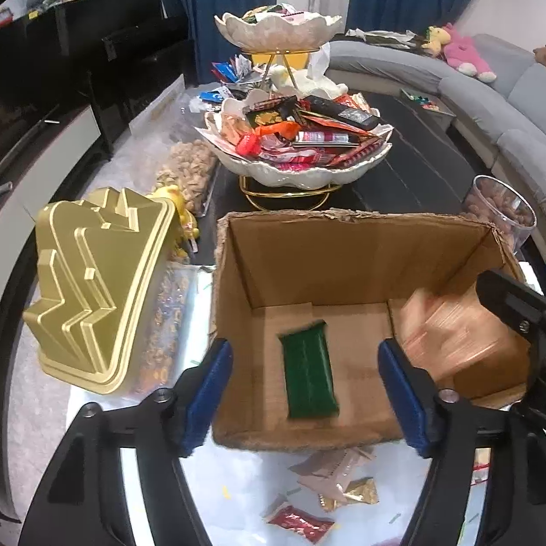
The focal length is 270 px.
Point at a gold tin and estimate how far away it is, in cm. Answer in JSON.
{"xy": [104, 249], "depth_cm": 17.4}
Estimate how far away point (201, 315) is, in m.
0.298
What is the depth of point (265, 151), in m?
0.321
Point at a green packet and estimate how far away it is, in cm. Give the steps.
Position in the image: (307, 360)
Endpoints: (284, 374), (331, 367)
Apparent size = √((331 − 284)² + (374 − 367)²) = 48 px
Real size ≈ 4.6 cm
Distance from the camera = focal length × real size ÷ apparent size = 270 × 4.6 ÷ 48 = 25.9 cm
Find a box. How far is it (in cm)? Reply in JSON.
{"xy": [289, 269], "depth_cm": 23.7}
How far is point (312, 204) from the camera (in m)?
0.409
